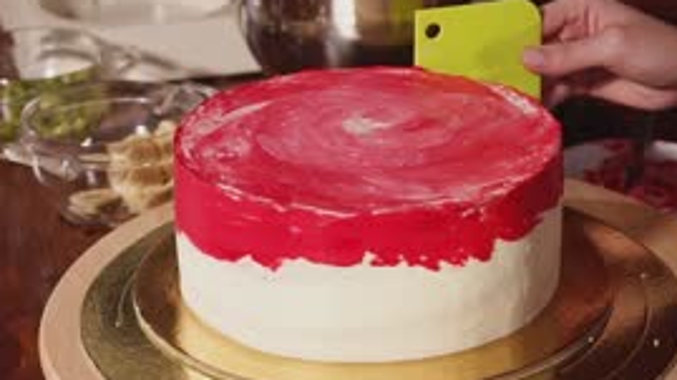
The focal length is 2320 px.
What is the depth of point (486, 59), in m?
1.379
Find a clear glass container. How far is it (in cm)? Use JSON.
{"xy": [13, 76], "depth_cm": 167.1}
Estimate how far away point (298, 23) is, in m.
1.518
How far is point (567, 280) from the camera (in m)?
1.302
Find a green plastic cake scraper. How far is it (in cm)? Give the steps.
Location: (479, 41)
Endpoints: (416, 33), (537, 44)
Apparent span = sqrt((537 - 416)**2 + (44 - 33)**2) = 121 px
Actual span ~ 7.2 cm
Distance = focal length * actual span / apparent span = 2320 * 7.2 / 121 = 138.0 cm
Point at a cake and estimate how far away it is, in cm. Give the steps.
Location: (368, 215)
Endpoints: (177, 220), (554, 210)
Apparent span = sqrt((554 - 177)**2 + (220 - 210)**2) = 377 px
Actual span ~ 20.1 cm
Distance = focal length * actual span / apparent span = 2320 * 20.1 / 377 = 123.7 cm
